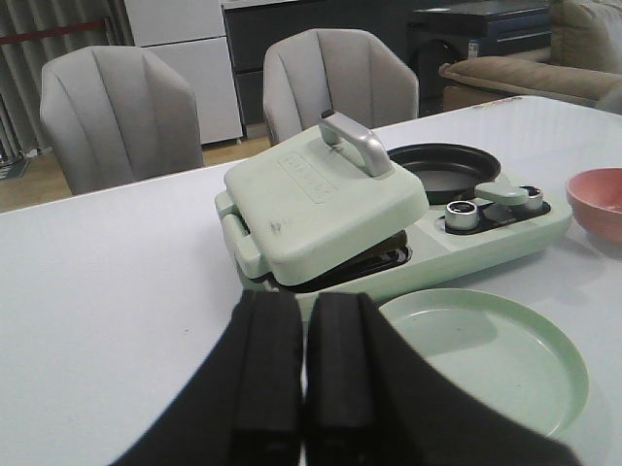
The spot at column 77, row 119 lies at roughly 153.9 cm from the camera.
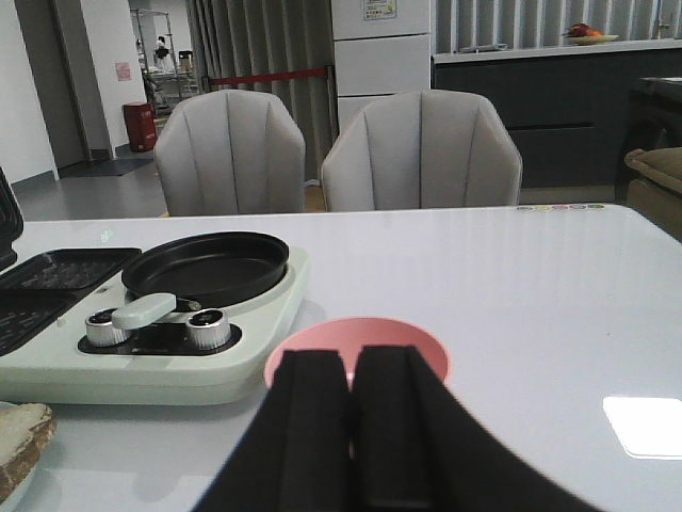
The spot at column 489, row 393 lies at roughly 42.7 cm from the camera.
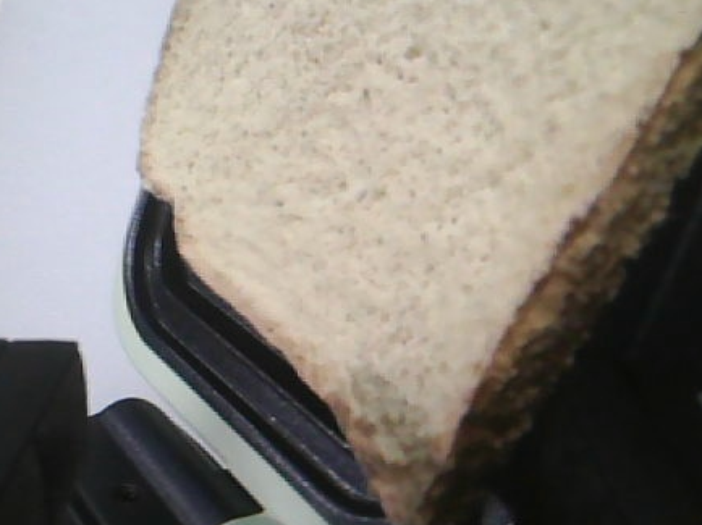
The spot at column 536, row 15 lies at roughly 12.4 cm from the camera.
